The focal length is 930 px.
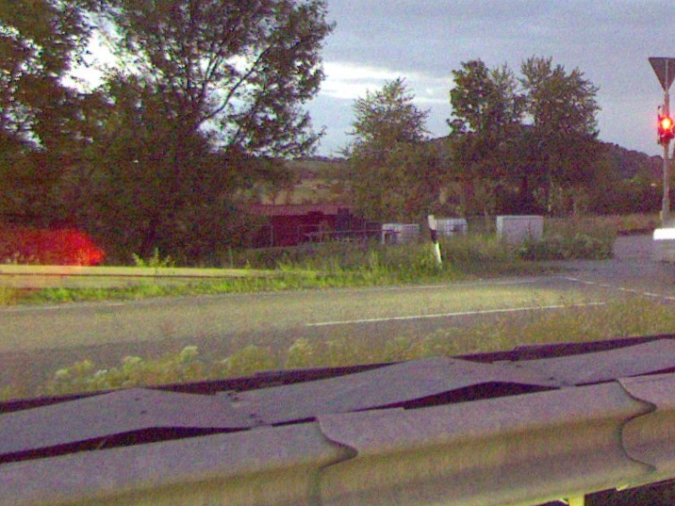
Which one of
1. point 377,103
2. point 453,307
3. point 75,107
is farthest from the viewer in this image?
point 377,103

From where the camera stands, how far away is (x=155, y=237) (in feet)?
60.6

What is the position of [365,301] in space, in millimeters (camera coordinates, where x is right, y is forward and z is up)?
(401, 12698, -629)

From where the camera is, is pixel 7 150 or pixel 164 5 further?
pixel 7 150

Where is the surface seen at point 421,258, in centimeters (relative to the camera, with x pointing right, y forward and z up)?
(167, 1840, -11)

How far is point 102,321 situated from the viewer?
11580 mm

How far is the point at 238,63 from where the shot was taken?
61.0 ft

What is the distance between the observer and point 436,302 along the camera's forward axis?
41.0 ft

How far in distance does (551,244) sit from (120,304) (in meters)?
9.45

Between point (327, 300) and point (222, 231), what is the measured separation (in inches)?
222

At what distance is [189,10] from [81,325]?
748cm

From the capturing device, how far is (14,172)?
675 inches

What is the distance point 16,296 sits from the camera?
14.1 metres

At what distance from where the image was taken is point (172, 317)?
1197 centimetres

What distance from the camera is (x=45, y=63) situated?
17.9 metres

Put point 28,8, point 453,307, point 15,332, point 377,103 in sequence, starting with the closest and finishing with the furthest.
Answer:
1. point 15,332
2. point 453,307
3. point 28,8
4. point 377,103

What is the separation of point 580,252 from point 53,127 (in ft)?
34.6

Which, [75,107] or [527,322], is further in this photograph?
[75,107]

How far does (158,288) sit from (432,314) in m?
4.90

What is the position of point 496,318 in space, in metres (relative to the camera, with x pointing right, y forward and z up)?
(1.83, 10.70, -0.73)

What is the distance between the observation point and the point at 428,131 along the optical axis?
246ft

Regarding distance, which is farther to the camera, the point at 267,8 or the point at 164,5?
the point at 267,8

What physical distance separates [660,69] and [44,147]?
40.2 feet
